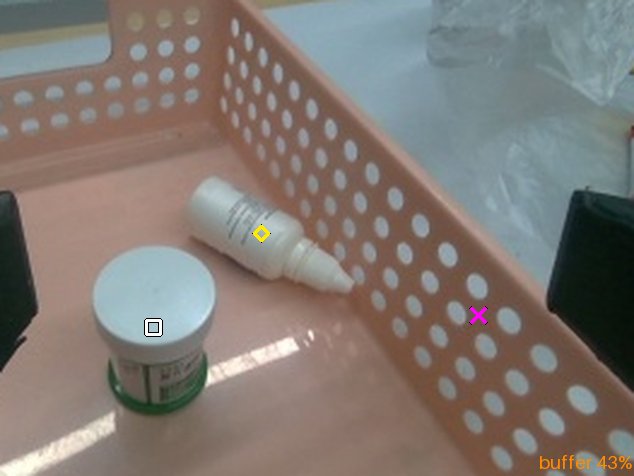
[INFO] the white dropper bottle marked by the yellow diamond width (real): 0.028m
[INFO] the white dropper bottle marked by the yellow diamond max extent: 0.083m
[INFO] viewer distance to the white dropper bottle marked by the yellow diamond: 0.231m
